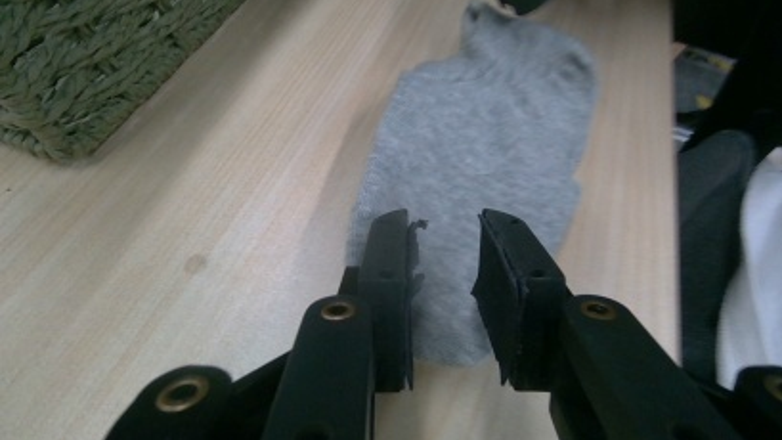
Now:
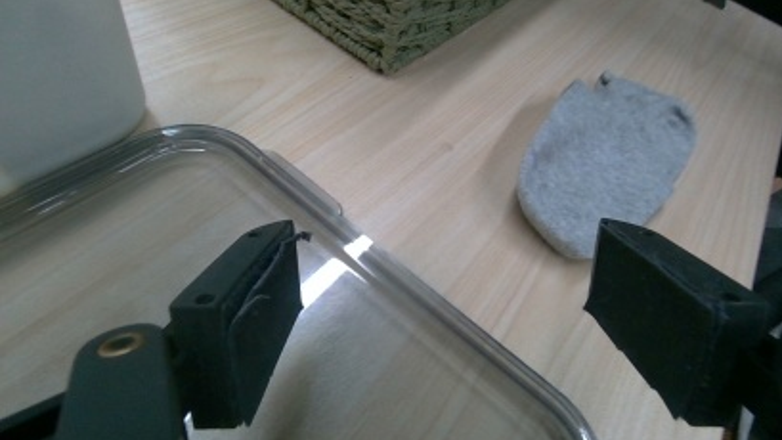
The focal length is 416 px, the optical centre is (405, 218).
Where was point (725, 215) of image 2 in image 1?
[630, 205]
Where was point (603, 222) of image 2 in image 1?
on the gripper
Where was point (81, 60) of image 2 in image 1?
out of view
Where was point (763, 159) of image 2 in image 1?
[661, 95]
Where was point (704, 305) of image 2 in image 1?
on the gripper
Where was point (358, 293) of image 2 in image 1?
out of view
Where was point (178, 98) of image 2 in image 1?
out of view
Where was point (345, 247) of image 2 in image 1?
out of view
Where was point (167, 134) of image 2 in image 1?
out of view
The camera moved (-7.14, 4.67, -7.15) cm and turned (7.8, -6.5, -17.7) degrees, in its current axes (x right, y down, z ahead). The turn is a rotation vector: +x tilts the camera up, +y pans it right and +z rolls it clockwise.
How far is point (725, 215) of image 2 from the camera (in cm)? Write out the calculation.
In image 1: (630, 205)
Lens distortion: small
Without the rotation = (630, 205) rotated by (-7.8, 6.5, 17.7) degrees = (683, 345)
Shift in y = 345 - 215 = 130 px
Pixels from centre = 345 - 218 = 127 px
Depth = (focal length × move down - pixels from centre × move ahead) / shift = (416 × 4.67 - 127 × (-7.15)) / 130 = (1942.72 - (-908.05)) / 130 = 2850.77 / 130 = 21.9 cm
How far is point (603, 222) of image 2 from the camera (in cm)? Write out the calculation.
In image 1: it moves with the camera, so can't triangulate
Depth ≈ 9.4 cm
